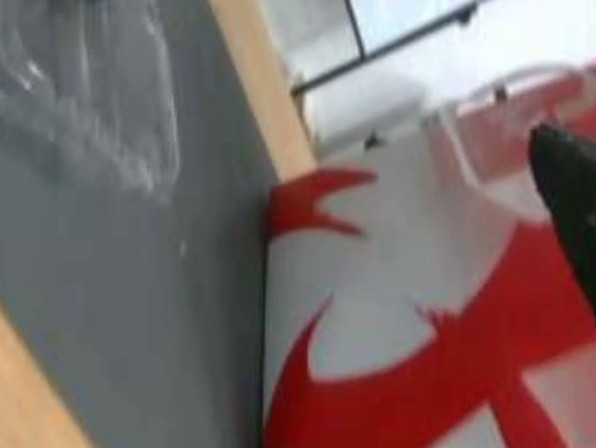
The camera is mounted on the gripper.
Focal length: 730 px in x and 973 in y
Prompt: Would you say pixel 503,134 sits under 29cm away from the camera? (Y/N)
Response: N

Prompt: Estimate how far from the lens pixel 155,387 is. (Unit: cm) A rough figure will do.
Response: About 32cm

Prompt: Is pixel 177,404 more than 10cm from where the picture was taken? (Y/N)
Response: Y

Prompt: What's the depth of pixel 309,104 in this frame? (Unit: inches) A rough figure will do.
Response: About 126in

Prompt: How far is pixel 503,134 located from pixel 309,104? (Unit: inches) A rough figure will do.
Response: About 105in

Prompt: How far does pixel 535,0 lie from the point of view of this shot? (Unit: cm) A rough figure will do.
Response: About 301cm

